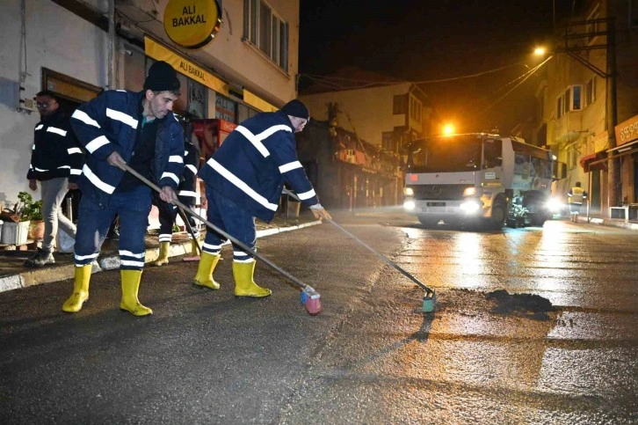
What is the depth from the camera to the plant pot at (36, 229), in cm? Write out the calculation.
Opposite edges: (36, 220), (36, 240)
Actual size across the line of sight ≈ 28.1 cm
Size in pixels = 240 - 220 = 20 px
Focal length ≈ 470 px
Distance = focal length * actual size / size in pixels = 470 * 28.1 / 20 = 660.4 cm
